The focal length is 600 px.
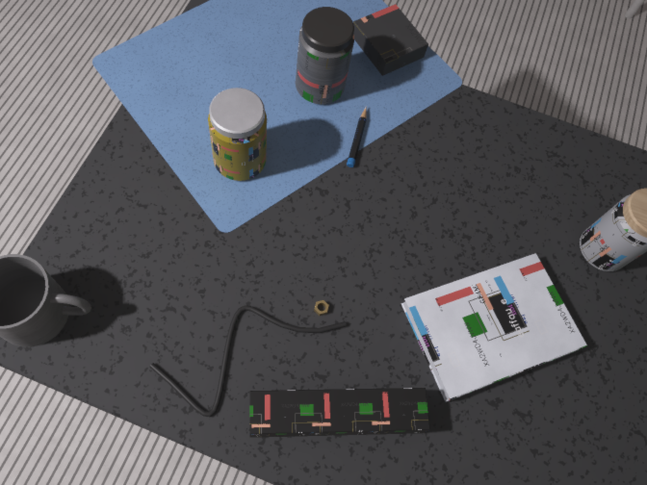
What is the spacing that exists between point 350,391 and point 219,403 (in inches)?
5.94

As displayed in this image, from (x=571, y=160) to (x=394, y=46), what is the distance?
30.4 cm

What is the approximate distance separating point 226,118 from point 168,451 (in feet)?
3.193

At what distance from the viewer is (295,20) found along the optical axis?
921mm

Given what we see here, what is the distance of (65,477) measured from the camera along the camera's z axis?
1347mm

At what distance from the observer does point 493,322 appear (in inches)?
28.79

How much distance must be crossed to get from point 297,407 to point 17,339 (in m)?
0.318

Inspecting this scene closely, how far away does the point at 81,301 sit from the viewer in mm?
651

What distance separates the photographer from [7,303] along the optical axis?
0.698 meters

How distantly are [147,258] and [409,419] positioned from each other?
37.0 centimetres

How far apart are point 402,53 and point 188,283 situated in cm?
45.6

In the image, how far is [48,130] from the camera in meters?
1.706

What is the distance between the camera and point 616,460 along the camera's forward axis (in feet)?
2.296

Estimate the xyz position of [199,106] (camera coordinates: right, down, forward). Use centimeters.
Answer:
(-17.5, -19.3, 84.1)

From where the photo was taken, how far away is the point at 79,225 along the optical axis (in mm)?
751

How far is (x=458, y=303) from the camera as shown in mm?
737

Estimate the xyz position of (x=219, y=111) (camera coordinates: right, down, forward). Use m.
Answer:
(-0.123, -0.156, 0.704)

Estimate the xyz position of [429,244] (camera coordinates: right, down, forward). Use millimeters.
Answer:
(140, 3, 789)
